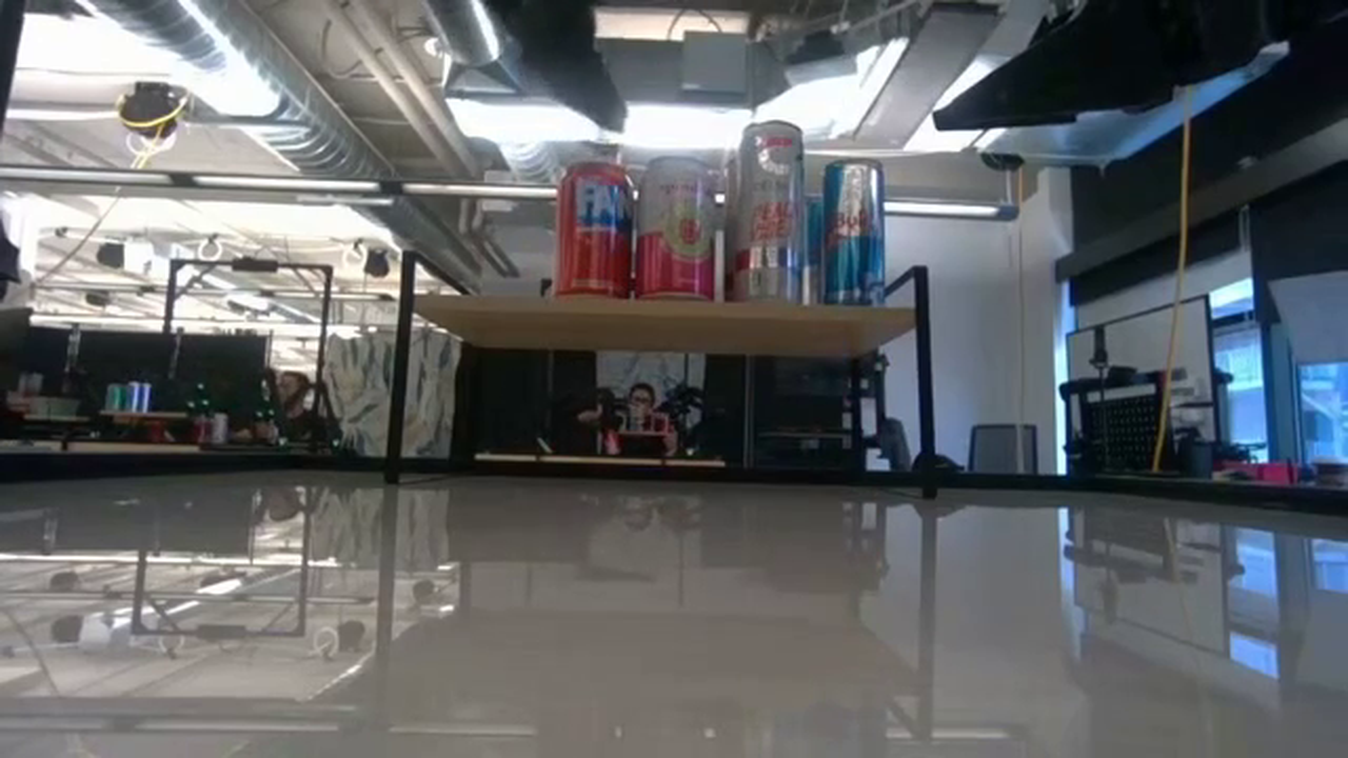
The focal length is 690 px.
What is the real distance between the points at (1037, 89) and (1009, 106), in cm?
1.2
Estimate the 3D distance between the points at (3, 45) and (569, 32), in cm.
34.4
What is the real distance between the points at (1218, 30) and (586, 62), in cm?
40.8
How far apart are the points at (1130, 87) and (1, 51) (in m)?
0.609
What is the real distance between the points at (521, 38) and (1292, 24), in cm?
42.8
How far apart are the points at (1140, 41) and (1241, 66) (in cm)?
3.6
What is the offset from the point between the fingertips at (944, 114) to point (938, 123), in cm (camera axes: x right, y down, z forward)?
0.9, -0.8, 3.3
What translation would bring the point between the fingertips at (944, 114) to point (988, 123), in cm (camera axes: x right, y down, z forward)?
3.5, -0.6, 2.7
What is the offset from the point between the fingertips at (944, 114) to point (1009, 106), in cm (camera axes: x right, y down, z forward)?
1.1, 1.4, -4.7
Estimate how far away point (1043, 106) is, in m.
0.302
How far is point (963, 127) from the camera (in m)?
0.386
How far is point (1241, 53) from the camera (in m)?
0.244
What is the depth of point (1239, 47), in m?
0.244
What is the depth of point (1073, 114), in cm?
37.7
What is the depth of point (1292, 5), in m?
0.290
